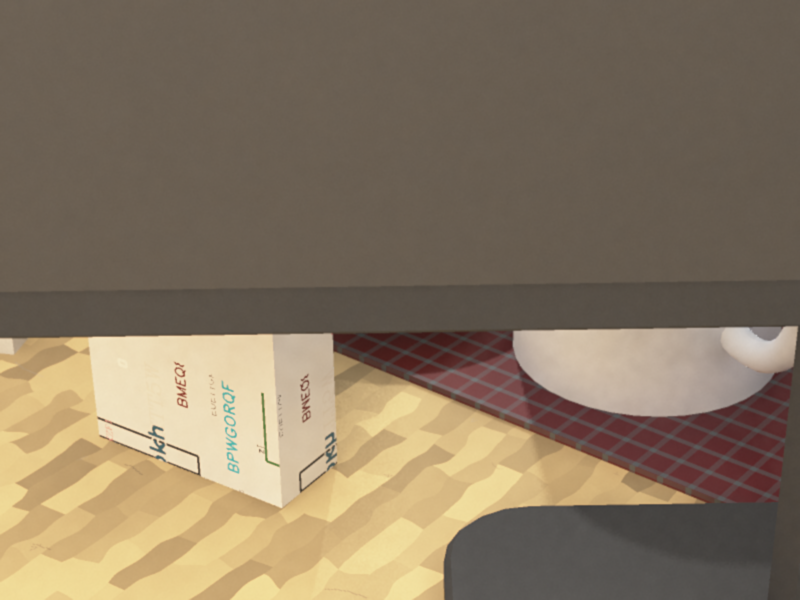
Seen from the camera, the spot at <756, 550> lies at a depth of 47 centimeters.
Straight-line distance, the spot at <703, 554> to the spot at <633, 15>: 19 centimeters.
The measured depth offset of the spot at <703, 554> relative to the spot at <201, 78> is 13 centimeters.
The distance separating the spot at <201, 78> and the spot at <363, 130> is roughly 3 centimeters.
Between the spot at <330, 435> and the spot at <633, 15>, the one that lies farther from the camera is the spot at <330, 435>.
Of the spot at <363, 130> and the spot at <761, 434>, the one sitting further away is the spot at <761, 434>.
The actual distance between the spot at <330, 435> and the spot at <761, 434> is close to 13 centimeters.
